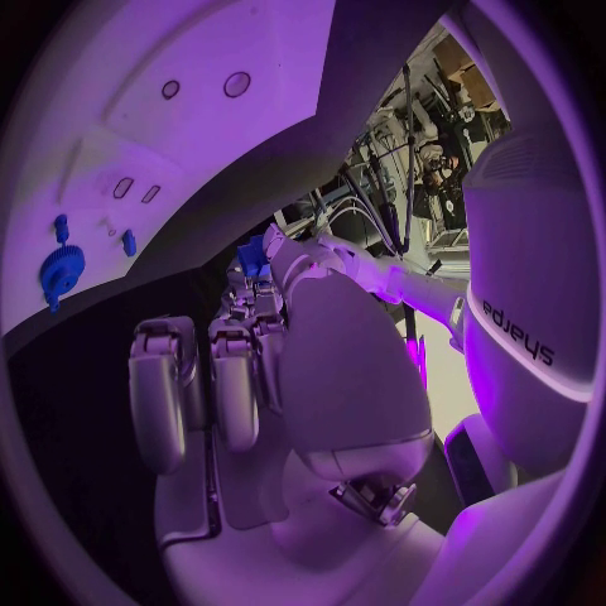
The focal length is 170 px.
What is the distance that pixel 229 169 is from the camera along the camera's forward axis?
0.199 meters

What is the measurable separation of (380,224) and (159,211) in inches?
25.86

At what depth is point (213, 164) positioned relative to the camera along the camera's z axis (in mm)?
165

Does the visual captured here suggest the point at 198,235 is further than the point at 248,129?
Yes

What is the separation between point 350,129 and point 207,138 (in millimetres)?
266

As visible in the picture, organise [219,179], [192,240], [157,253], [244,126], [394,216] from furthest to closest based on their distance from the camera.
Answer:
[394,216], [192,240], [157,253], [219,179], [244,126]

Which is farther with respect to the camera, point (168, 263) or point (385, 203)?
point (385, 203)

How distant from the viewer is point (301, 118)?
16.7 cm

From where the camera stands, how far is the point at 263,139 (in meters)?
0.176

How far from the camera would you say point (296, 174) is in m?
0.363

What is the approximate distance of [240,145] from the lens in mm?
162

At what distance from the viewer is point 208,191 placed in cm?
21.7

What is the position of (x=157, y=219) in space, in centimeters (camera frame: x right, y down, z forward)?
(-19.5, -9.1, 17.4)

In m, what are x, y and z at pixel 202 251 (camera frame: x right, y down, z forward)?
(-0.319, -0.133, 0.499)

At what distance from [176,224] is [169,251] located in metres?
0.114

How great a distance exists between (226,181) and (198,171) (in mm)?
73

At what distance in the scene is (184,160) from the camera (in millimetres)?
124
